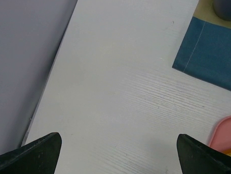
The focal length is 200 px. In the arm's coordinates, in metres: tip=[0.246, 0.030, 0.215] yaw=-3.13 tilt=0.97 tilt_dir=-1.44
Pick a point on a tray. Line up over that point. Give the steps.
Tray: at (229, 129)
Spot straight below the gripper: (142, 133)
Gap right in the image ≈ 0.141 m
Gap up in the image ≈ 0.007 m
Image right, in the arm's axes = (cos(yaw), sin(yaw)) = (cos(-3.13), sin(-3.13)) = (-1.000, -0.012)
Image up, in the arm's axes = (-sin(yaw), cos(yaw)) = (0.012, -1.000)
Move = gap right · image right + gap up · image up = 0.141 · (-1.000, -0.012) + 0.007 · (0.012, -1.000) = (-0.141, -0.009) m
Target = tip + move = (0.246, 0.030) + (-0.141, -0.009) = (0.105, 0.021) m
Length of the move = √((-0.141)² + (-0.009)²) = 0.141 m
Lined up before moving (within 0.02 m)? 0.141 ≥ 0.02, so no
